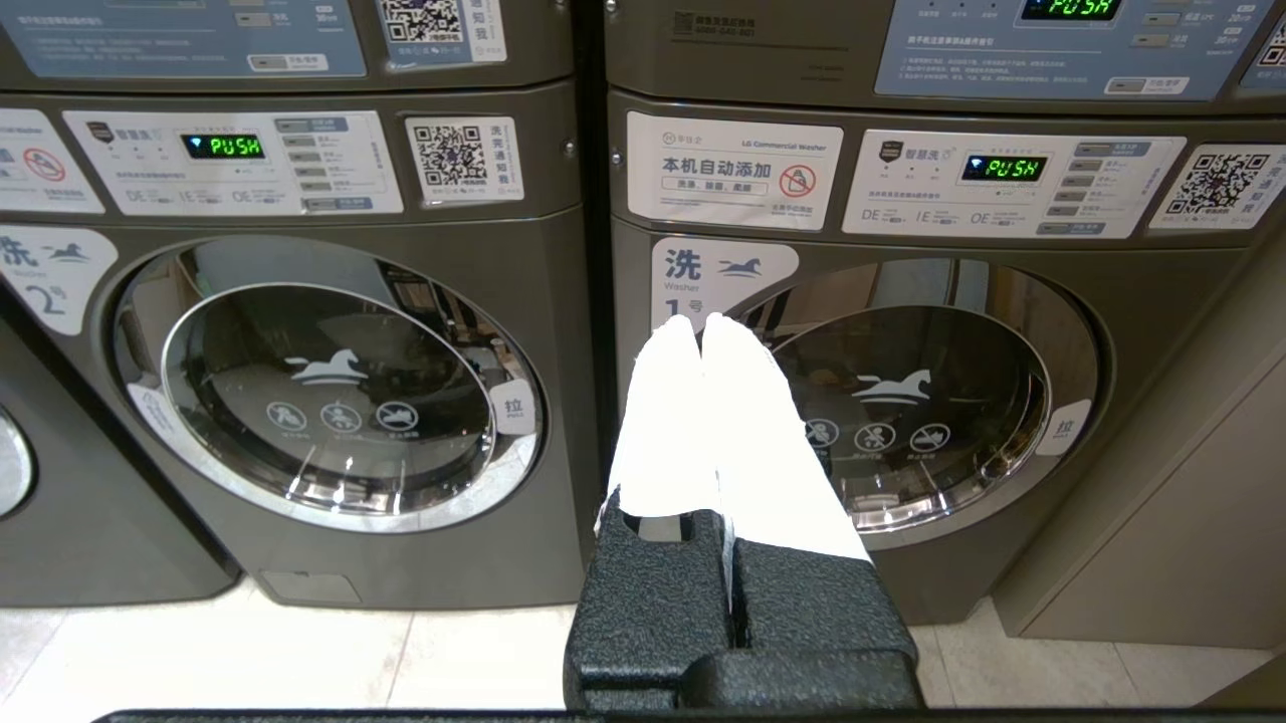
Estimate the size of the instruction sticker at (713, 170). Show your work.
Physical span ~ 19.2 cm
Edge pixels: (628, 164), (832, 179)
Apparent span = sqrt((832 - 628)**2 + (179 - 164)**2) = 205 px
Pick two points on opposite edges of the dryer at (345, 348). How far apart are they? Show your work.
Physical span ~ 64.7 cm
Edge pixels: (66, 356), (588, 342)
Apparent span = sqrt((588 - 66)**2 + (356 - 342)**2) = 522 px
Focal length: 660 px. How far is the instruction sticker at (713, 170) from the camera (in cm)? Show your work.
Depth = focal length * physical span / apparent span = 660 * 19.2 / 205 = 61.8 cm
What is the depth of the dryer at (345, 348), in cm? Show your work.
Depth = focal length * physical span / apparent span = 660 * 64.7 / 522 = 81.8 cm
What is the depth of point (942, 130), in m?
0.572
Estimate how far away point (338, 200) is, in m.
0.652
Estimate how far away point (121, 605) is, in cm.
126.3
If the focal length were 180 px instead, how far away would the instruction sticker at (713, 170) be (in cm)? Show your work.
Depth = focal length * physical span / apparent span = 180 * 19.2 / 205 = 16.9 cm
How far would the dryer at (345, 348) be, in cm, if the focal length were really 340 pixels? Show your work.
Depth = focal length * physical span / apparent span = 340 * 64.7 / 522 = 42.1 cm
